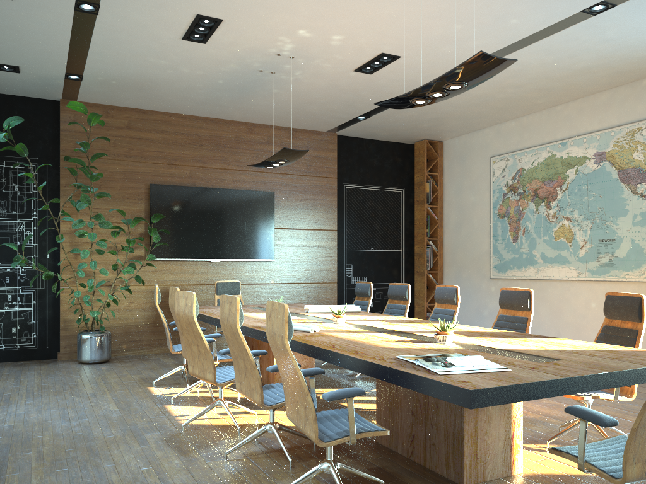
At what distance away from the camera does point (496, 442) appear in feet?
11.3

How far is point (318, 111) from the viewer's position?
28.2 ft

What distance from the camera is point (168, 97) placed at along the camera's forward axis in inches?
310

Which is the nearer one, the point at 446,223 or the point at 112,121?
the point at 112,121

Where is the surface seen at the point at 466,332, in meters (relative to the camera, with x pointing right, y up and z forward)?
(1.14, -0.51, 4.43)

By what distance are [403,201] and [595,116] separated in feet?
12.6

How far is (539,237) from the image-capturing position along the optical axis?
8.55 metres

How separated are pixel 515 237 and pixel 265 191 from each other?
4.12m

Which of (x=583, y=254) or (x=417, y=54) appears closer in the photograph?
(x=417, y=54)

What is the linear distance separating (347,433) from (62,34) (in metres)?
5.15

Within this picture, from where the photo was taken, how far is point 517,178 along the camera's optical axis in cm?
894

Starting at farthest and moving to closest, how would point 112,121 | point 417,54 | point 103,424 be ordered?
point 112,121
point 417,54
point 103,424

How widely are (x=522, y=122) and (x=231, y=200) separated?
4.81 metres

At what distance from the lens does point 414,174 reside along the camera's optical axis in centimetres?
1086

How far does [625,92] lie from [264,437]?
21.1 feet

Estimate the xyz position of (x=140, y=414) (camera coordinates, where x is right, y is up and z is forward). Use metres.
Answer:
(-1.63, -1.31, 4.99)

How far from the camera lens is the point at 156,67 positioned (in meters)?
6.71

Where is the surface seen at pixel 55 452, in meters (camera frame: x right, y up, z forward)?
(-1.89, -1.31, 3.95)

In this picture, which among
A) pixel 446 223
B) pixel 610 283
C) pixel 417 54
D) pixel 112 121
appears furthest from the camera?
pixel 446 223

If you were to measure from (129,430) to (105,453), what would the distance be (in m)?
0.57

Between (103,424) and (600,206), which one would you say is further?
(600,206)

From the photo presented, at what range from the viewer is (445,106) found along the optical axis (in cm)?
834

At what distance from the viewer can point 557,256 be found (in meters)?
8.25
